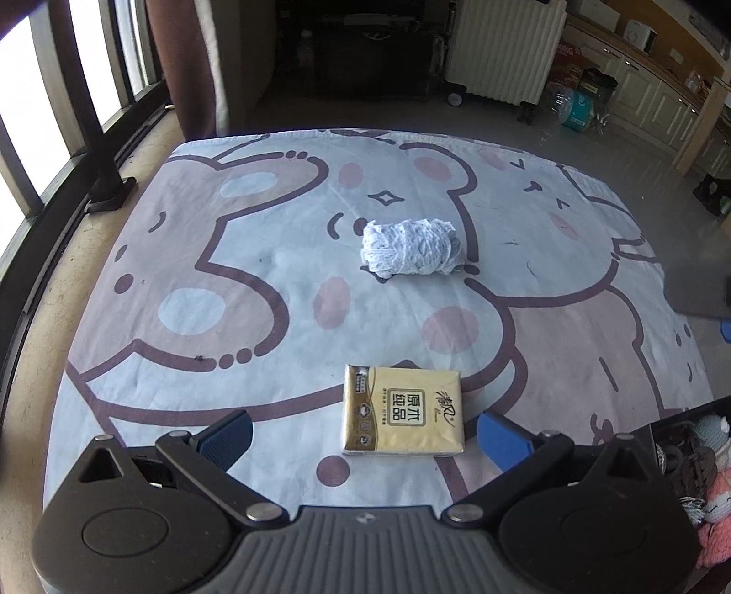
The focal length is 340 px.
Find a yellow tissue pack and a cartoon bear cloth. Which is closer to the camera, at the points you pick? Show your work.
Yellow tissue pack: at (394, 409), depth ≈ 19.9 cm
Cartoon bear cloth: at (234, 291), depth ≈ 26.7 cm
Compare the depths: 19.9 < 26.7
Closer to the camera: yellow tissue pack
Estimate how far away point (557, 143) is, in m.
0.890
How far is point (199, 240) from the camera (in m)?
0.298
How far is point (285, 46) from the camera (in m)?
0.758
